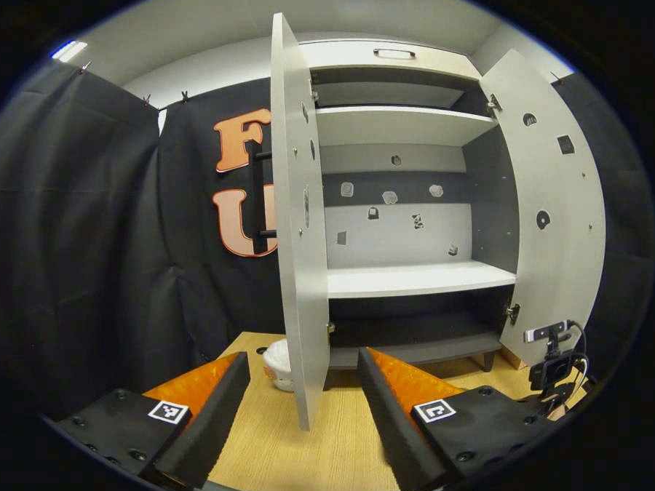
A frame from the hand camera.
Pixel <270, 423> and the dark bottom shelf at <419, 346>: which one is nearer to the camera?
pixel <270, 423>
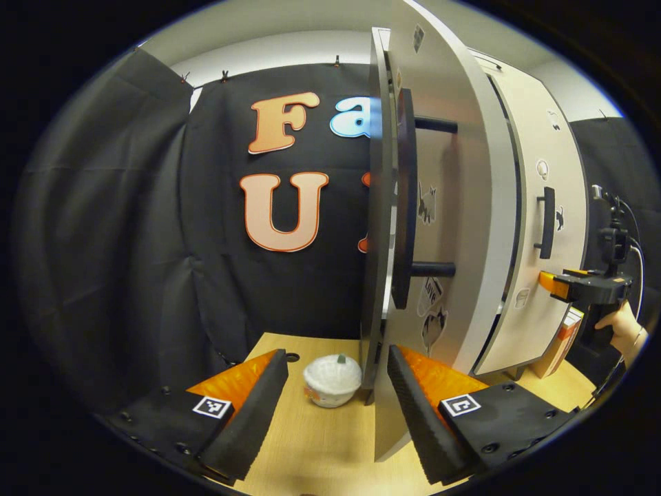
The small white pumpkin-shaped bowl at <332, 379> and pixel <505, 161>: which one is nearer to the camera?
pixel <505, 161>
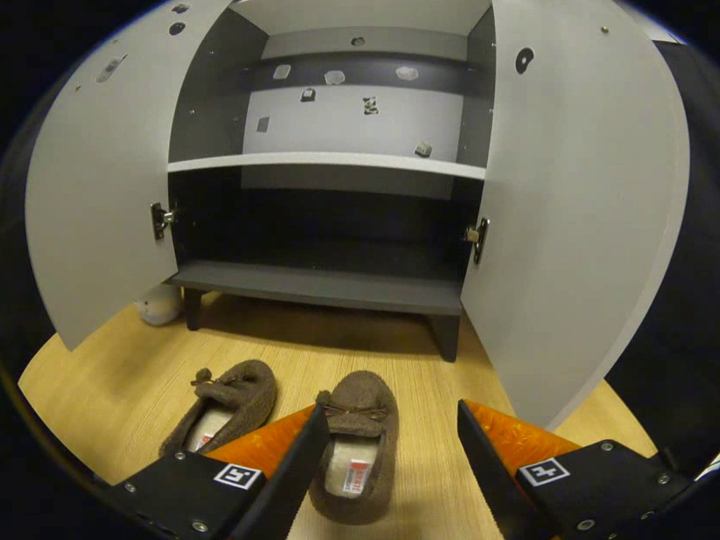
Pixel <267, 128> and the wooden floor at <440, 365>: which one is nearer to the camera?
the wooden floor at <440, 365>
